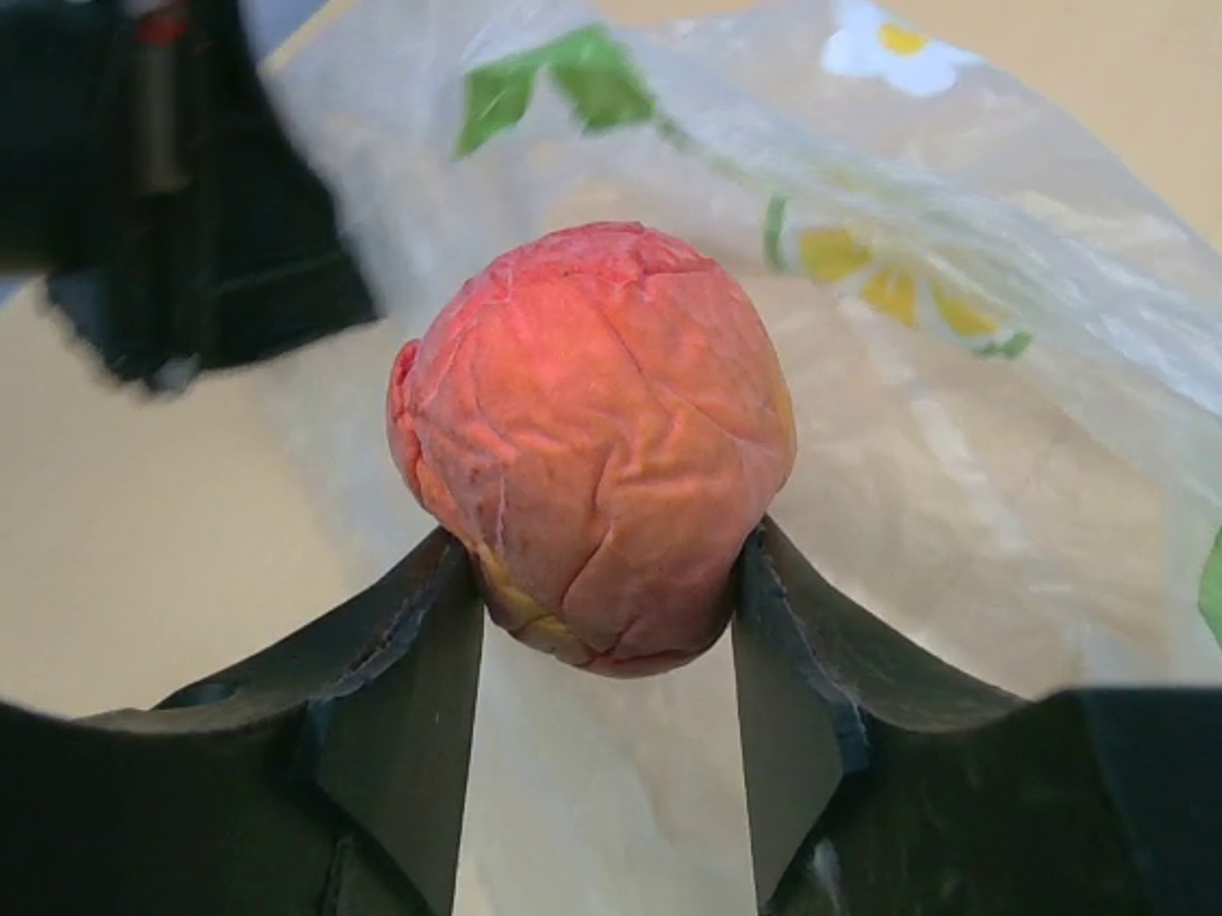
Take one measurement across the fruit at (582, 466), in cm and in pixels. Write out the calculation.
Physical size ≈ 5.3 cm
Edge pixels: (466, 543), (770, 343)
Size in pixels = √((770 - 466)² + (543 - 343)²) = 364 px
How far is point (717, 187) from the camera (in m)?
0.388
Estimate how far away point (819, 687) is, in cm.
7.7
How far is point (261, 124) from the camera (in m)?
0.205
